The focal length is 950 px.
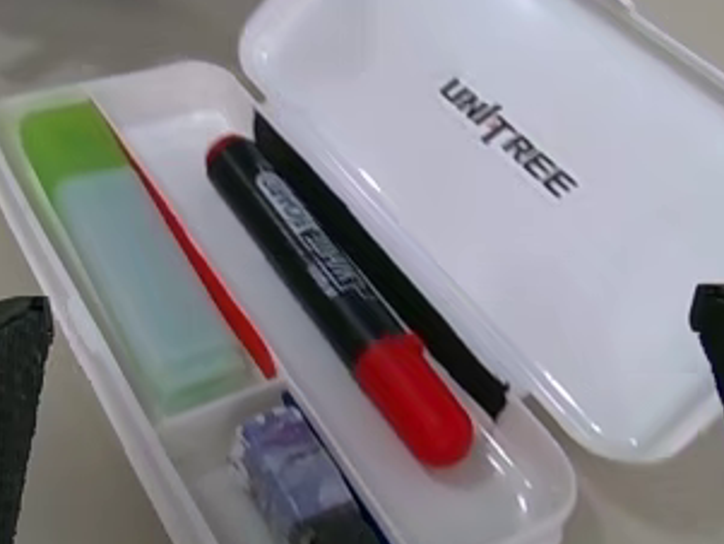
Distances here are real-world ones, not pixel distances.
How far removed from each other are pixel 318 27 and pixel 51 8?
12.8cm

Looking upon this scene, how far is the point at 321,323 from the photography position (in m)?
0.260

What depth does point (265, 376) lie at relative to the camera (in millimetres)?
238

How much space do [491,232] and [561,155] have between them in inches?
1.08

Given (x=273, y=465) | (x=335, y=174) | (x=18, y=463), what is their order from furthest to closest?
(x=335, y=174)
(x=273, y=465)
(x=18, y=463)

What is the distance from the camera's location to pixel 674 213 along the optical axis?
23.2 centimetres

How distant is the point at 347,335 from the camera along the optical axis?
252 mm

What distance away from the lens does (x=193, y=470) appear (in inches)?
8.87

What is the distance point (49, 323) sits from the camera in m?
0.103

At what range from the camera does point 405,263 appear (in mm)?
272

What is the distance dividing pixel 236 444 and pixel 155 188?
3.42 inches

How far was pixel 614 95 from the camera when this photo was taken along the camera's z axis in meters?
0.247

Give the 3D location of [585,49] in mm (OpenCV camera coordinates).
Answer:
(59, -59, 253)

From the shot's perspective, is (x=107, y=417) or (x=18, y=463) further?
(x=107, y=417)

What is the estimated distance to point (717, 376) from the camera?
0.102 m

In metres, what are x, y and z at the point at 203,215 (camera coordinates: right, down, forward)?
(-0.050, -0.018, 0.294)

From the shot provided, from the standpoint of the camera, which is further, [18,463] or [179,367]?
[179,367]

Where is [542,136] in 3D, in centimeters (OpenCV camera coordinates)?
(4.8, -3.6, 25.6)

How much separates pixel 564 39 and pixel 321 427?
0.122 metres

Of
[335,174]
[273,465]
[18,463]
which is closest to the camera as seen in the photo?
[18,463]

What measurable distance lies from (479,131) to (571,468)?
95 mm

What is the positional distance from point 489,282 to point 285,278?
5.8 centimetres
